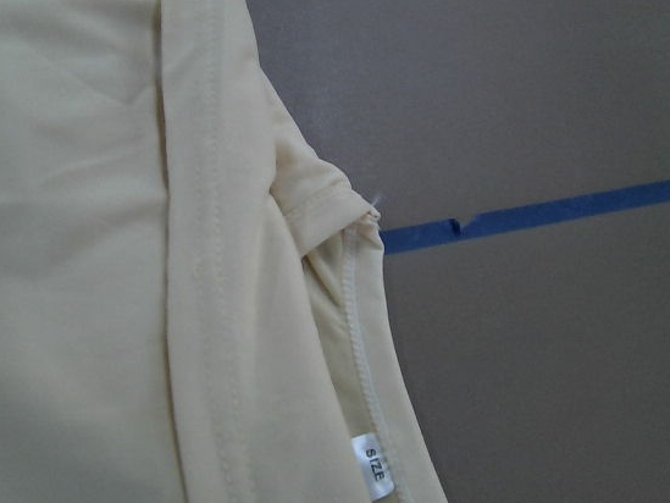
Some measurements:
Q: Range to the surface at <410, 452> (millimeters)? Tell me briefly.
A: In this image, the depth of the surface at <410, 452> is roughly 192 mm.
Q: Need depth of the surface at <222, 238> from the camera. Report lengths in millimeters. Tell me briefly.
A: The surface at <222, 238> sits 197 mm from the camera.
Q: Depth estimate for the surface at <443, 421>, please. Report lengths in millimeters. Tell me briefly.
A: Relative to the camera, the surface at <443, 421> sits at a depth of 202 mm.
